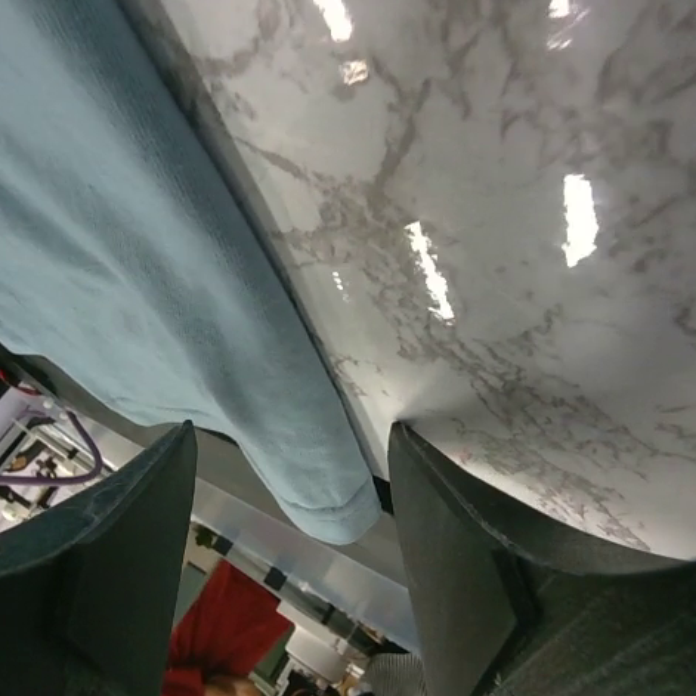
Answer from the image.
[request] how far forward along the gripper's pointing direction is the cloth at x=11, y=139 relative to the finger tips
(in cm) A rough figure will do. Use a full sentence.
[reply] Measured along the approach axis, the fingertips are short of the cloth at x=11, y=139 by 3 centimetres.
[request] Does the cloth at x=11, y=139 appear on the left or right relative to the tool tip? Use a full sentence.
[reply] For alignment with the cloth at x=11, y=139, the direction of travel is left.
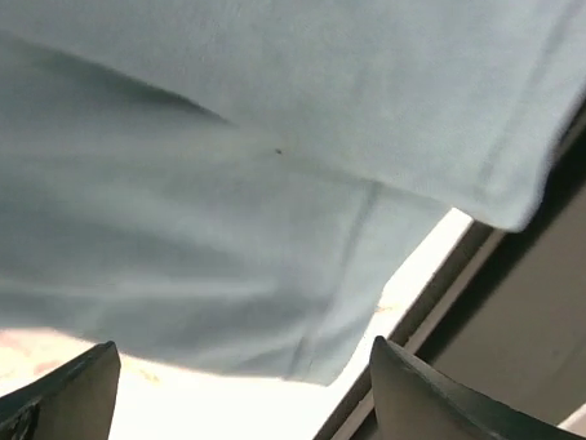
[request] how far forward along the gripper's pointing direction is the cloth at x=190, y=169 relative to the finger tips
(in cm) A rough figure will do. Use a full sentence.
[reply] Measured along the approach axis, the fingertips are short of the cloth by 5 centimetres.
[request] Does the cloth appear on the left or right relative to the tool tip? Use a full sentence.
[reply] For alignment with the cloth, the direction of travel is left.
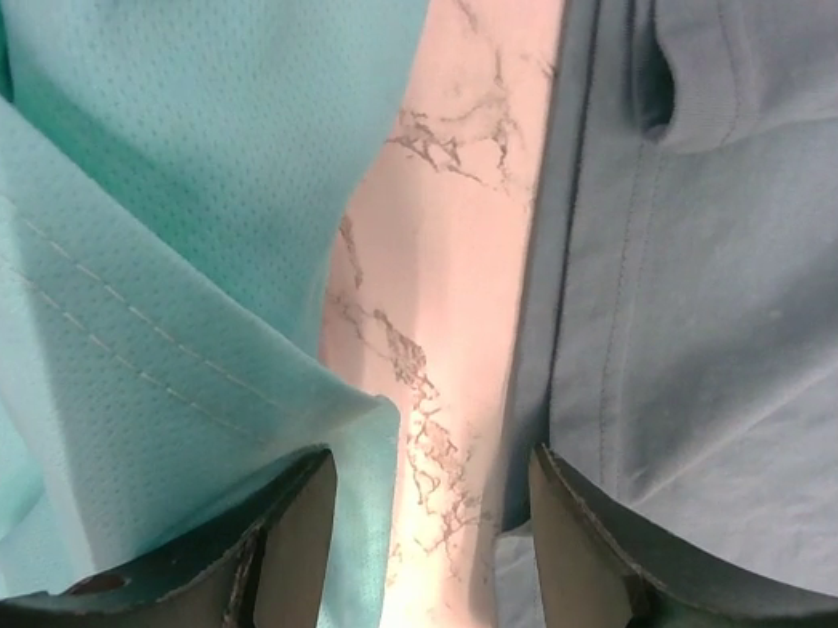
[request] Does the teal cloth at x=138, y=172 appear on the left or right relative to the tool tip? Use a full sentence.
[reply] For alignment with the teal cloth, the direction of travel is left.
